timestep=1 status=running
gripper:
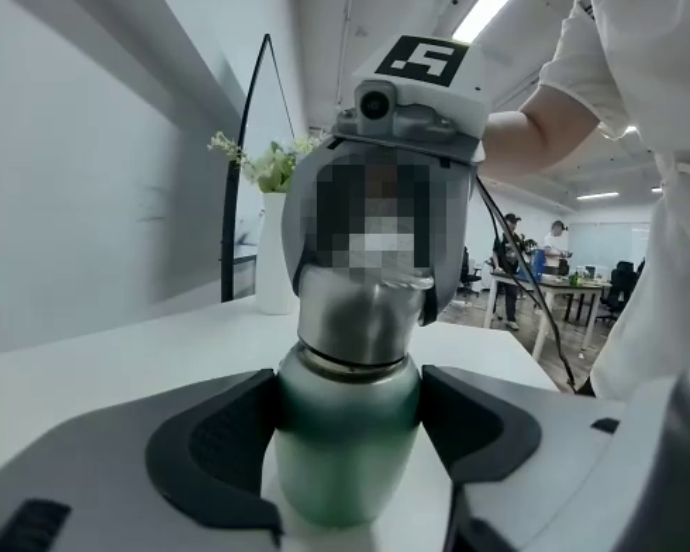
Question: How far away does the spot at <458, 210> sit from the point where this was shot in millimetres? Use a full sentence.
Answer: Seen from the camera, the spot at <458, 210> lies at a depth of 93 millimeters.

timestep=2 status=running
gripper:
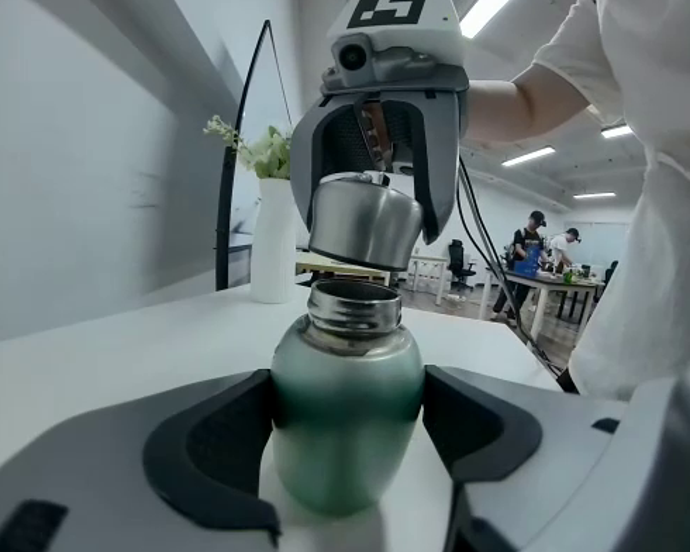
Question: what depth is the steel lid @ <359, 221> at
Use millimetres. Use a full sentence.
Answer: The camera is separated from the steel lid @ <359, 221> by 75 millimeters.

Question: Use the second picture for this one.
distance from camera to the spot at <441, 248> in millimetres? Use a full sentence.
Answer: The distance from the camera to the spot at <441, 248> comes out to 5315 millimeters.

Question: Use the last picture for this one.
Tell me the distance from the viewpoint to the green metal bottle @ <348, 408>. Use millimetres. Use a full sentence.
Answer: The z-distance from the camera to the green metal bottle @ <348, 408> is 78 millimeters.

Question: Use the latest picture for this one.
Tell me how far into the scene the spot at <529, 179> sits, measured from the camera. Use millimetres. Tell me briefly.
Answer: The depth at the spot at <529, 179> is 4527 millimeters.

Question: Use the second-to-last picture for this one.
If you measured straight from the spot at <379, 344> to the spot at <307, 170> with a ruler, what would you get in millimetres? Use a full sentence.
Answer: Between the spot at <379, 344> and the spot at <307, 170>, the distance is 100 millimeters.

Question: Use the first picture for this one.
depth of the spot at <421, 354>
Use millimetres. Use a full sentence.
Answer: The camera sees the spot at <421, 354> at a depth of 318 millimeters.

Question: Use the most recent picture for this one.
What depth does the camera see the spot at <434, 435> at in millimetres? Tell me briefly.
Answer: The spot at <434, 435> sits 89 millimeters from the camera.

